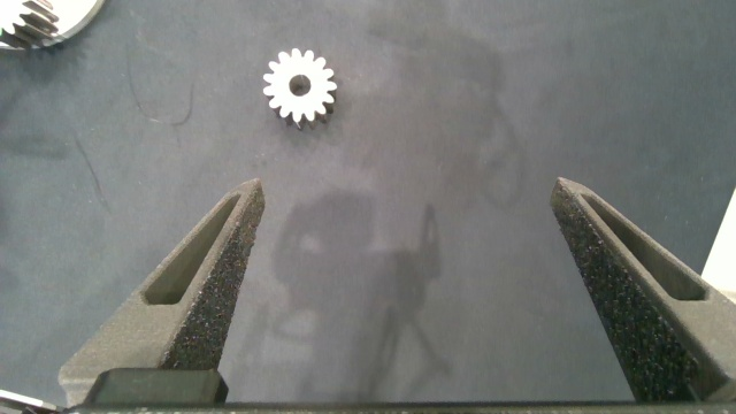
Which one is closer up, pixel [719, 216] or the larger gear seen at [300, 85]? Reply in plain English.
Answer:
Between pixel [719, 216] and the larger gear seen at [300, 85], the one more in the foreground is the larger gear seen at [300, 85].
I'd like the distance from the camera to pixel [498, 305]. Roughly is fine. Reply in plain English.
Answer:
From the lens, pixel [498, 305] is about 31 centimetres away.
I need the actual distance from pixel [719, 216] to the dark mat seen at [552, 104], not the on-screen one. Roughly is fine. Reply in plain English.
Answer:
Going straight from pixel [719, 216] to the dark mat seen at [552, 104] covers 18 centimetres.
Guess how far pixel [323, 48] is from the lens. Roughly is fine. Reply in plain English.
Answer:
The estimated depth of pixel [323, 48] from the camera is 29 centimetres.
Let me know the depth of pixel [529, 101]. Roughly is fine. Reply in plain English.
Answer:
Pixel [529, 101] lies at roughly 30 centimetres from the camera.
